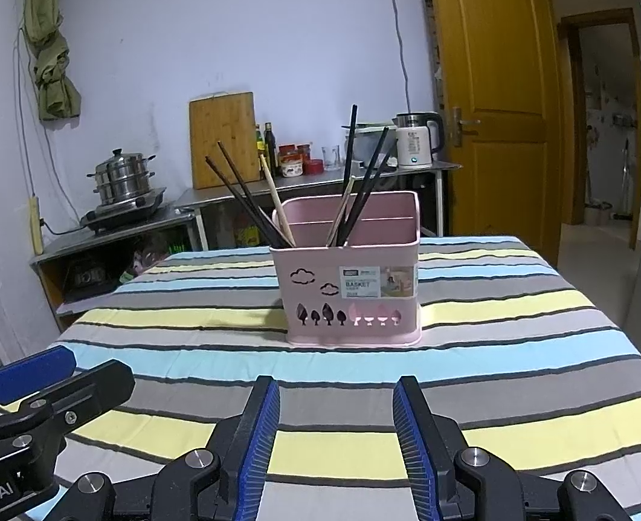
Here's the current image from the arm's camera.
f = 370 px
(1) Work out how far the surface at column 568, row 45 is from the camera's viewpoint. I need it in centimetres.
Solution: Its depth is about 237.4 cm.
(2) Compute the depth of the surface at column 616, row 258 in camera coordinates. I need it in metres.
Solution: Maybe 2.109 m.
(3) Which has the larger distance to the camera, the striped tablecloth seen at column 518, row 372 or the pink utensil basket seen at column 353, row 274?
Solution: The pink utensil basket, I'd say.
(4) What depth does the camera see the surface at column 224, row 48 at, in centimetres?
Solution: Roughly 156.6 cm from the viewpoint.
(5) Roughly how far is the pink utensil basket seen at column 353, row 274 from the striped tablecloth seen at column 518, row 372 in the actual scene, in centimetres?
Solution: The distance is about 18.0 cm.
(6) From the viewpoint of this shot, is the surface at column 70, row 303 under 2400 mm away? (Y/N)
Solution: Y
